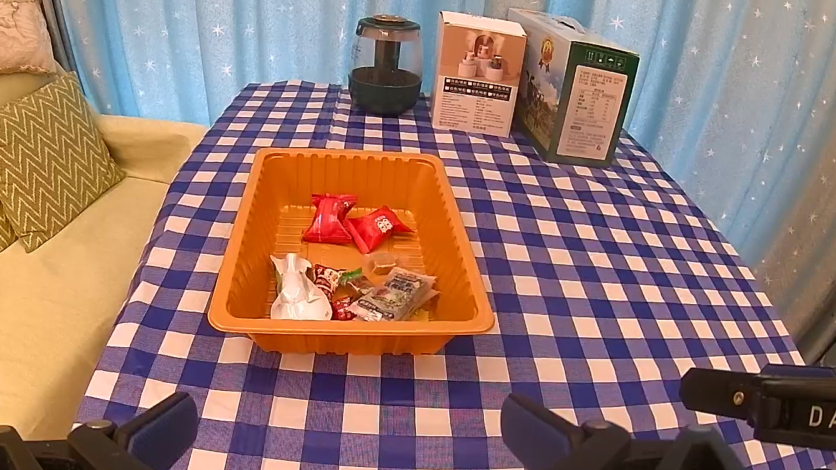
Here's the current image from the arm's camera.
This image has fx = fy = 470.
The horizontal direction the green box at 578,89 must move in the image to reach the orange tray at 263,214 is left.
Relative to the green box at 578,89, the dark jar is on the left in the image.
the depth move for the grey printed packet to reach the dark jar, relative to the camera, is farther
The orange tray at 263,214 sits, compared with the grey printed packet, to the left in the photo.
Moving the white wrapper over to the white box at 478,73 requires a horizontal shift in the frame to the right.
toward the grey printed packet, the camera-relative depth direction for the green box at 578,89: closer
In this shot, the vertical image direction of the grey printed packet with respect to the dark jar is down.
